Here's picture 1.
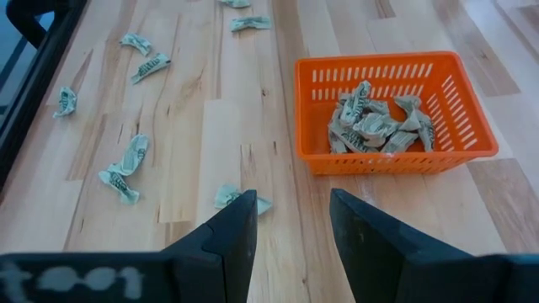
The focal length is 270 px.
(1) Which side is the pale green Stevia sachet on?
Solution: Left
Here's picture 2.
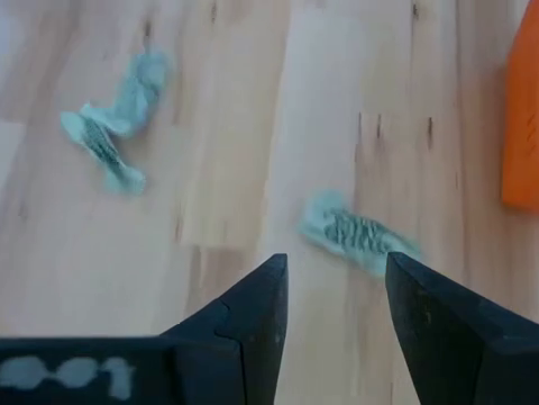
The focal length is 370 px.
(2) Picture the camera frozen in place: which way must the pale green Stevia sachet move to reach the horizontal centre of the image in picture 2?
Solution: Left
